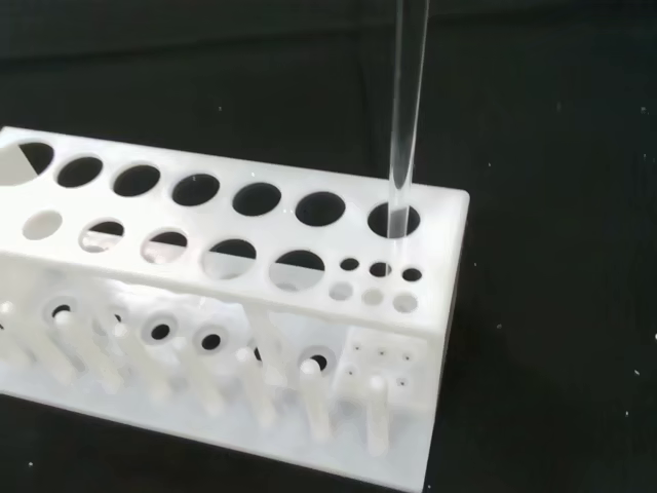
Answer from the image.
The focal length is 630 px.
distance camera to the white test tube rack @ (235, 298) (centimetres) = 24.0
